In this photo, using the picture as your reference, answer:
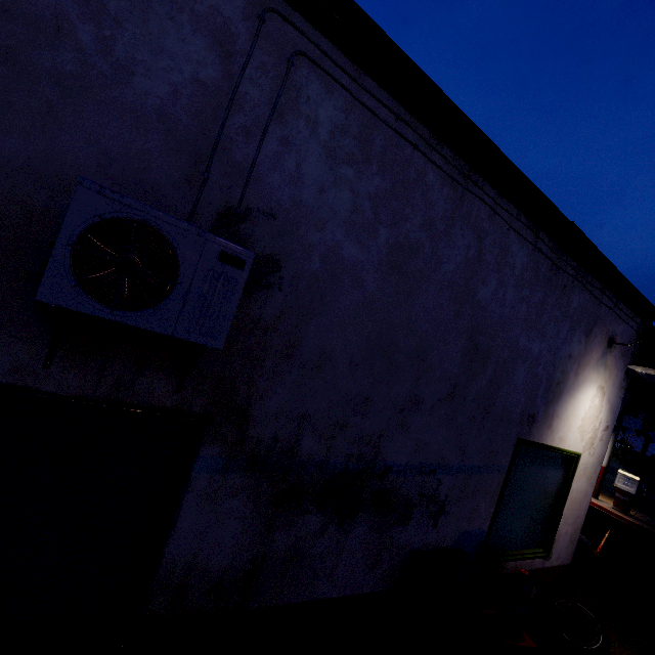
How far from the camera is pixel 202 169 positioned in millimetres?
1918

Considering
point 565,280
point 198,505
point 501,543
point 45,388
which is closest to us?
point 45,388

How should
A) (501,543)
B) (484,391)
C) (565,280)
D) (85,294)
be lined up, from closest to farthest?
(85,294)
(484,391)
(565,280)
(501,543)

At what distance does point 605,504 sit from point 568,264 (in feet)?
48.4

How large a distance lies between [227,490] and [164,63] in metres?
2.61

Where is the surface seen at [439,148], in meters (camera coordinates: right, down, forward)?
(0.94, -1.50, 2.74)

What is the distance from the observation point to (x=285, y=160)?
2141 millimetres

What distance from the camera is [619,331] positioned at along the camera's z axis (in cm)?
486

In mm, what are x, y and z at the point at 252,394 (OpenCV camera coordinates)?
(-519, 463, 2262)

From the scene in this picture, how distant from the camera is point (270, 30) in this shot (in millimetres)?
1989

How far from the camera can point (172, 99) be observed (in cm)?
180

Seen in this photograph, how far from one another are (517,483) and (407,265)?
339cm

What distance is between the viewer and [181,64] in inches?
70.8

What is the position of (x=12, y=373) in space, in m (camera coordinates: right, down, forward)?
(-1.58, 0.23, 1.64)

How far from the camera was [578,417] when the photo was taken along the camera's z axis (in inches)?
182

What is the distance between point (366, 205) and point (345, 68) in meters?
0.90

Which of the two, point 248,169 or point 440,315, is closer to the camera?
point 248,169

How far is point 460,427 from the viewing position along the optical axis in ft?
11.1

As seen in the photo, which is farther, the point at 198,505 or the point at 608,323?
the point at 608,323

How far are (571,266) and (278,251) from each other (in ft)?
12.2

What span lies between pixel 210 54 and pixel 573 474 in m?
6.32

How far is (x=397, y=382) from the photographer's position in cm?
289
